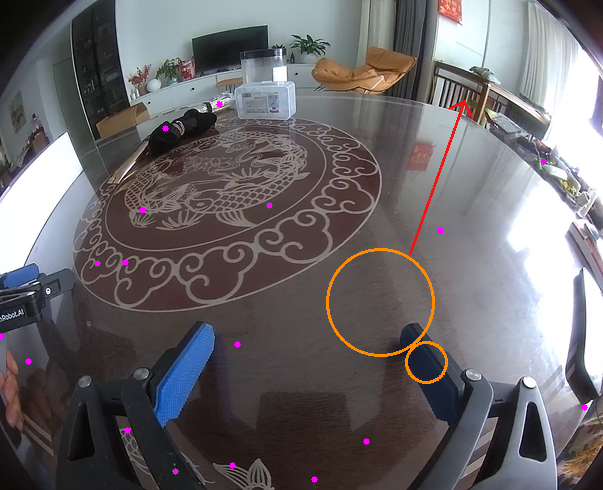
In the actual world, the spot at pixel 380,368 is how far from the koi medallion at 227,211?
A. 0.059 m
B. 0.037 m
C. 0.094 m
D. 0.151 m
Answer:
D.
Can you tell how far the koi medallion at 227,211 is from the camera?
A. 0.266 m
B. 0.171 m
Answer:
B.
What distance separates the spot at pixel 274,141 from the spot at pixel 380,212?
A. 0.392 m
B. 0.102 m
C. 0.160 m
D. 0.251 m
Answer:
C.
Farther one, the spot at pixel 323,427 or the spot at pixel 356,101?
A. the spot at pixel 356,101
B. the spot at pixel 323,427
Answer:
A.
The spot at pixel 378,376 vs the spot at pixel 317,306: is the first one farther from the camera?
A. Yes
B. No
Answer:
B.
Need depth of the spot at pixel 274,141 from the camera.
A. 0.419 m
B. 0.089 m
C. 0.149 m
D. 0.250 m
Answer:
D.
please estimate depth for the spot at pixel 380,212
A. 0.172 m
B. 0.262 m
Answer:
A.
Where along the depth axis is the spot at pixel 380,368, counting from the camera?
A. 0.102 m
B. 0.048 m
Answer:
A.
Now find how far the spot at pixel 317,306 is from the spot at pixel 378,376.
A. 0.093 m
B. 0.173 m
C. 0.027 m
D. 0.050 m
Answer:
D.
